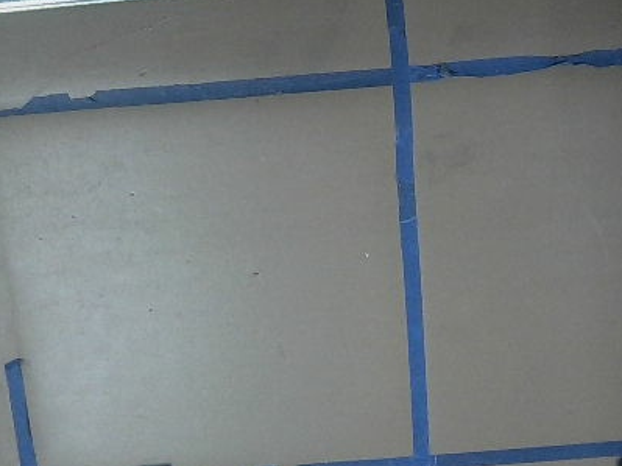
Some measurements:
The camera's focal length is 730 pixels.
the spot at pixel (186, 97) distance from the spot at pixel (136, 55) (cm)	4
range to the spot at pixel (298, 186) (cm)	43
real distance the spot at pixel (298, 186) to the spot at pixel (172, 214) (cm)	8
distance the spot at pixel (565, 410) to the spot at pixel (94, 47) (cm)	36
